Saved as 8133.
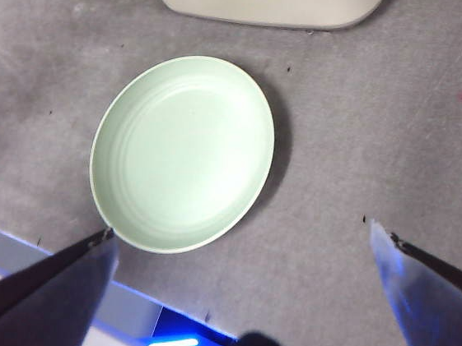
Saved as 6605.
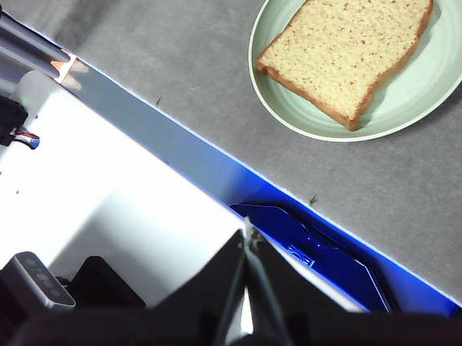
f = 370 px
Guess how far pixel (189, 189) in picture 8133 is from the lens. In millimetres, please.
About 368 millimeters from the camera.
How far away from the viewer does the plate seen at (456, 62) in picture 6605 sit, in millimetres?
Roughly 297 millimeters.
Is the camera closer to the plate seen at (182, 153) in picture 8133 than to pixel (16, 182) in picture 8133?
Yes
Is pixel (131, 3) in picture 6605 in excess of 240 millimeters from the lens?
Yes
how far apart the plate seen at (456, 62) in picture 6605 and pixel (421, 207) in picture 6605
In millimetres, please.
Just about 123 millimeters.
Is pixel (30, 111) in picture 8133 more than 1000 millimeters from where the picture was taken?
No
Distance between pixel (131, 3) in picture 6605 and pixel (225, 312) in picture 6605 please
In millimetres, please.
Somewhere around 495 millimeters.
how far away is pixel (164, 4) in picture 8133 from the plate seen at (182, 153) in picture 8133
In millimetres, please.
My estimate is 199 millimeters.
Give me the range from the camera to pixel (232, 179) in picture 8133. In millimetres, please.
Maybe 353 millimeters.
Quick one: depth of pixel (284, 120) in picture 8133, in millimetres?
The depth is 356 millimeters.
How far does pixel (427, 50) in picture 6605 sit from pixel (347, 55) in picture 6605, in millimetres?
Straight line: 68 millimeters.
